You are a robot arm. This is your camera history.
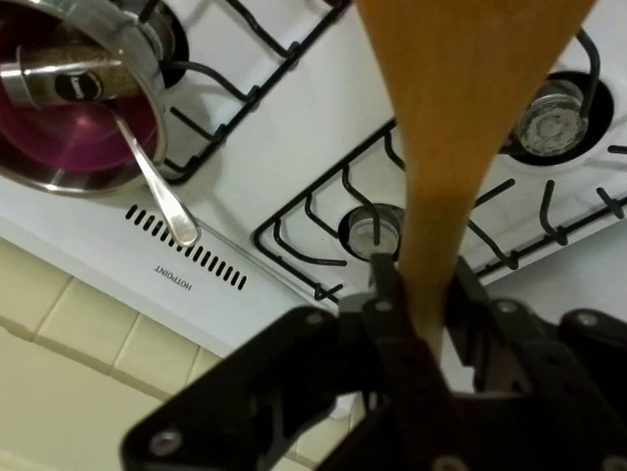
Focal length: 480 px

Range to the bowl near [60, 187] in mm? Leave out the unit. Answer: 408
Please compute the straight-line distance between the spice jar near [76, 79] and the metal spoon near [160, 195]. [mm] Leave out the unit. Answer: 100
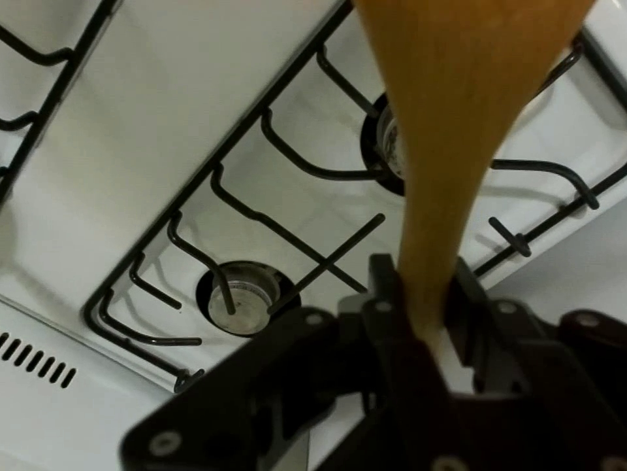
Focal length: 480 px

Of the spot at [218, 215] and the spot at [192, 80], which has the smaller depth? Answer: spot at [192, 80]
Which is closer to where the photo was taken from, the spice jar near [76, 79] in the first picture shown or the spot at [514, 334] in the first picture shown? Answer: spot at [514, 334] in the first picture shown
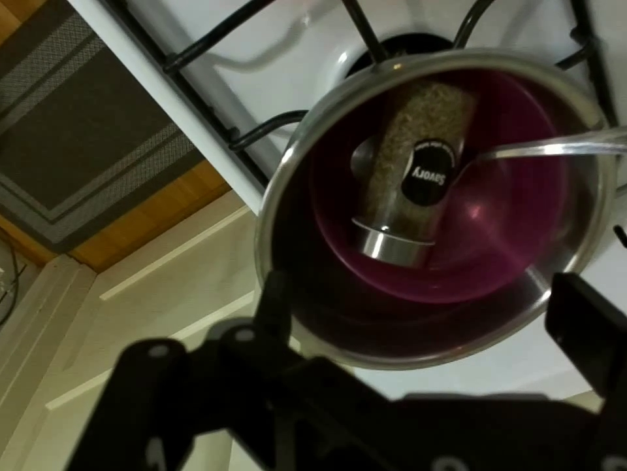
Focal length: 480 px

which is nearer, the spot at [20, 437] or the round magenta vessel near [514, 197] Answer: round magenta vessel near [514, 197]
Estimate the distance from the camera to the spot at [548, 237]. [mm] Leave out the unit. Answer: 221
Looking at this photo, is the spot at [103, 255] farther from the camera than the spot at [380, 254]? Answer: yes
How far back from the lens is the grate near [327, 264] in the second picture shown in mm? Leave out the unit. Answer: 409
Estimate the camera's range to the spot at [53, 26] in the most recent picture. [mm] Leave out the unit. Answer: 1148
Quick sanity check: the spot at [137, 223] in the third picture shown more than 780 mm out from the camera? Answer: yes
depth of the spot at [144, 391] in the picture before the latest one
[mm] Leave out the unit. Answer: 478
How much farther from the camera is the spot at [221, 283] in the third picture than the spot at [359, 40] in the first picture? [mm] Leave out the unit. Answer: 664
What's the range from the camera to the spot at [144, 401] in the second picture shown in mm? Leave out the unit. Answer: 475
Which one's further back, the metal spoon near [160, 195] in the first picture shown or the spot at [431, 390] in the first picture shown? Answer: metal spoon near [160, 195] in the first picture shown
